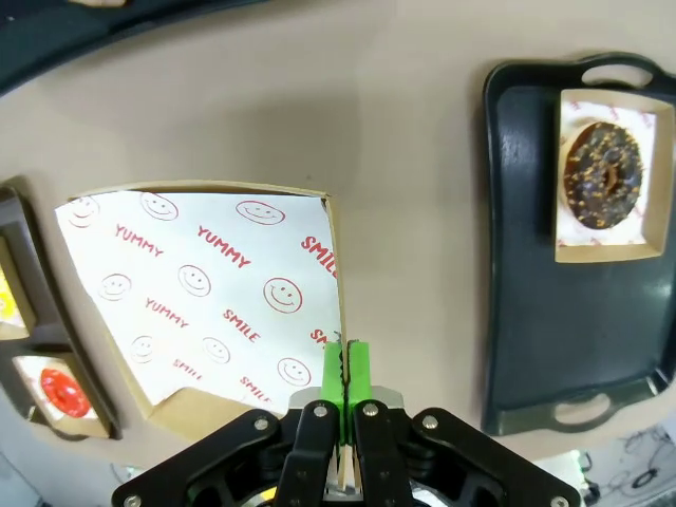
Question: Does the empty cardboard box @ (201, 290) lie beyond 9 cm of the camera?
Answer: Yes

Question: Estimate the camera's range to the spot at (334, 27).
Answer: Approximately 26.6 cm.

Question: how far is it the spot at (637, 89) to the empty cardboard box @ (201, 290)
Answer: My estimate is 38.9 cm.

Question: Along the viewing direction, how far away is the spot at (184, 480)?
Answer: The spot at (184, 480) sits about 7.4 cm away.

Question: Report the point-to-point distance between the spot at (136, 317) and the spot at (334, 27).
Answer: Estimated: 25.3 cm.

Question: Need depth of the spot at (637, 89) from the camera.
Answer: 25.5 cm.

Question: Compute the depth of the spot at (136, 317) in camera coordinates.
Answer: It's 16.2 cm away.

